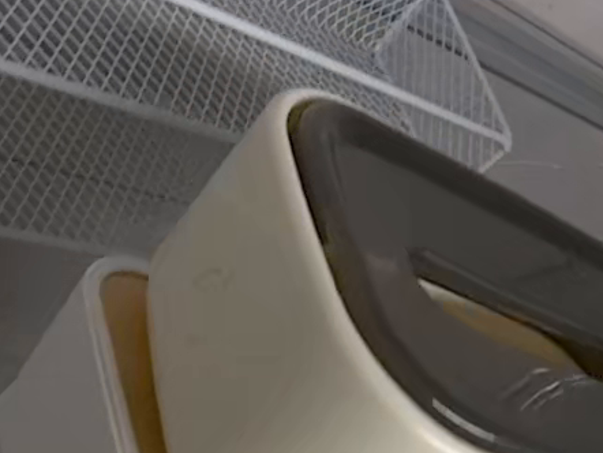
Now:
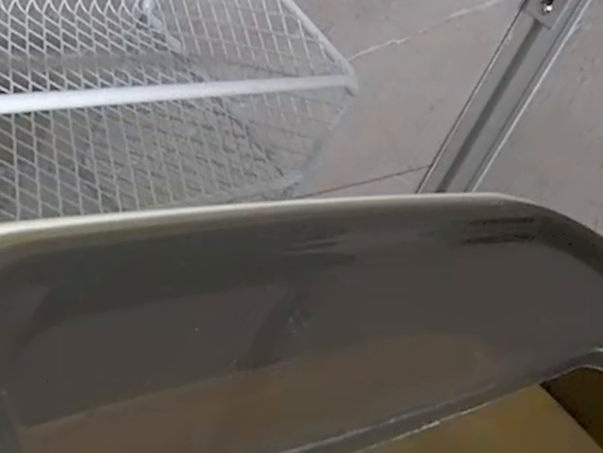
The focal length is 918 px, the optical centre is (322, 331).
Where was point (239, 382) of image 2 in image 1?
[402, 183]
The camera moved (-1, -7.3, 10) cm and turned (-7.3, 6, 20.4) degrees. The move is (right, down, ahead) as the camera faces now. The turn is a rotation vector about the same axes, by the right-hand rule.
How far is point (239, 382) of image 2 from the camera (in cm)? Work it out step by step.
Same point in image 1: (402, 183)
Lens distortion: small, but non-square pixels can throw off triangulation
Depth ~ 13.2 cm
